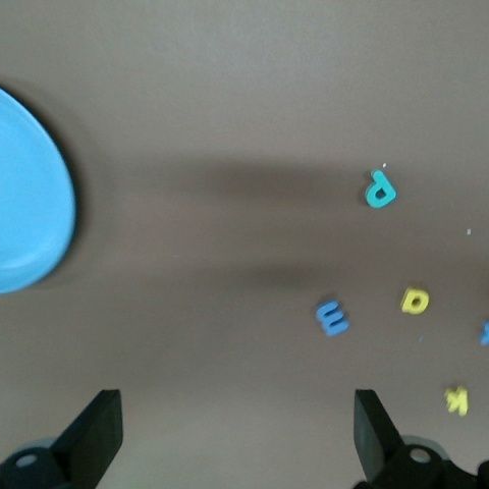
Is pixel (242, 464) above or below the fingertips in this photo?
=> Below
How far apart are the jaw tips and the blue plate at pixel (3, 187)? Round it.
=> Approximately 12 inches
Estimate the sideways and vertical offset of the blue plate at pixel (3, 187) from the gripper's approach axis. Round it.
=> 9 inches left and 4 inches up
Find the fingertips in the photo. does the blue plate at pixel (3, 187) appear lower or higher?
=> Higher
